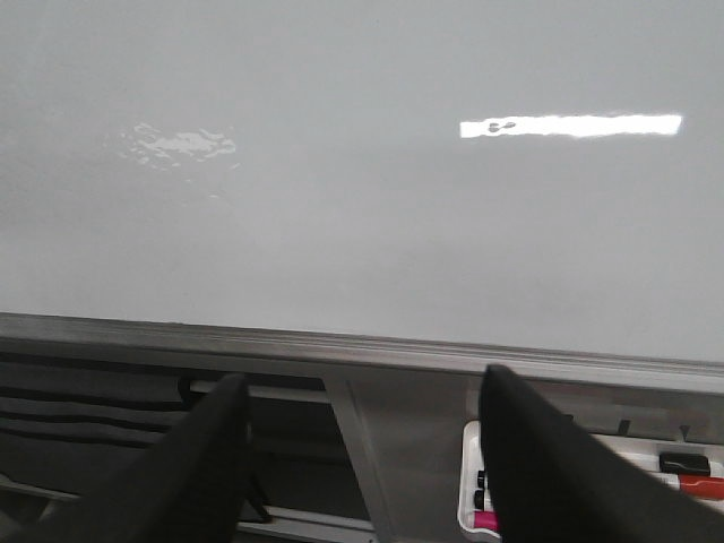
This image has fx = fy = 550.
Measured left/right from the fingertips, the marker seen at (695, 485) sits 239 millimetres right.
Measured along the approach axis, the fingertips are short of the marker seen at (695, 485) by 217 millimetres.
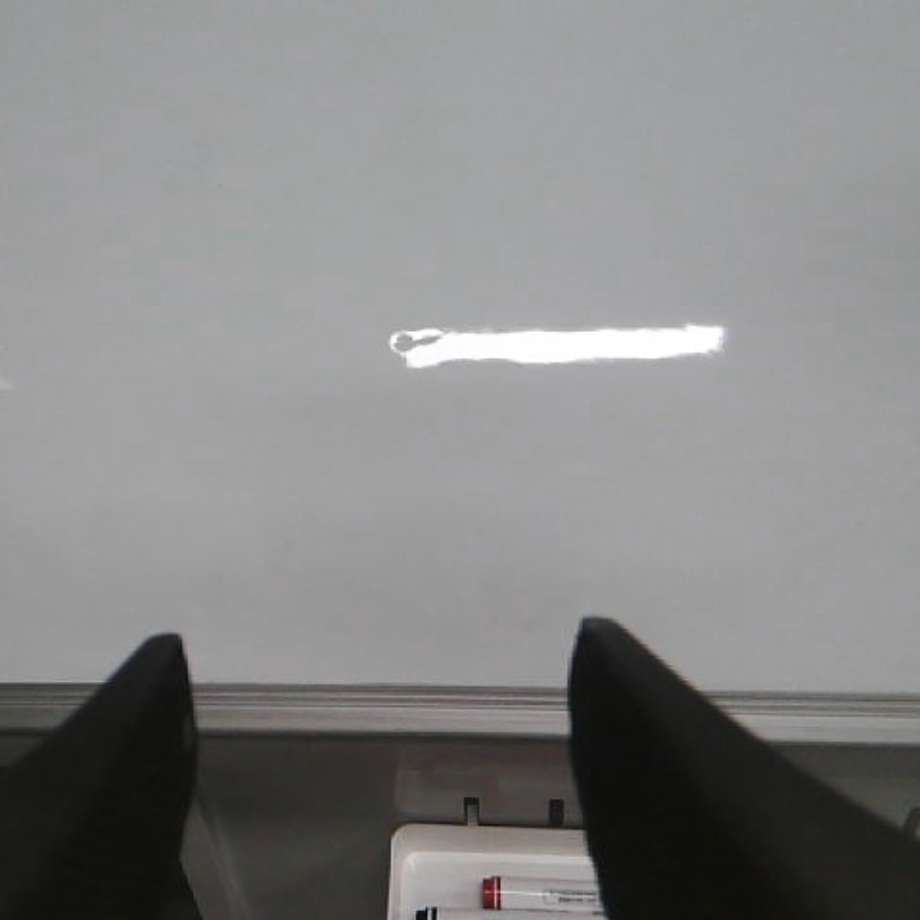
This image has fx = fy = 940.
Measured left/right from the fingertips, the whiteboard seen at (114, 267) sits 98 millimetres left.
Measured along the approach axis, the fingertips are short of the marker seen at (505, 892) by 239 millimetres.
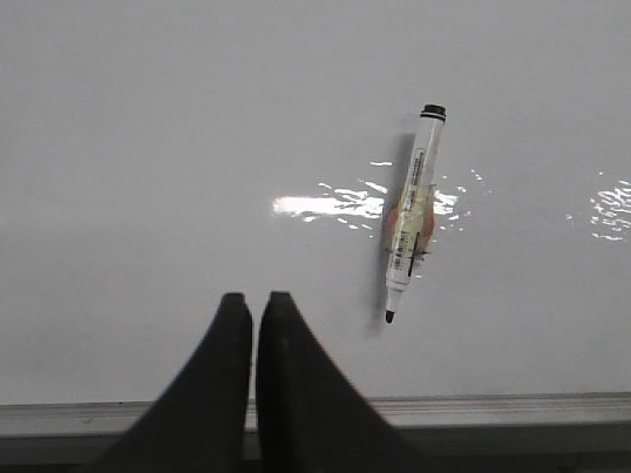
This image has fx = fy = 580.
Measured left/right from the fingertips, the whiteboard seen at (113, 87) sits 91 millimetres left.
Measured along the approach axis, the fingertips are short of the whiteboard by 283 millimetres.
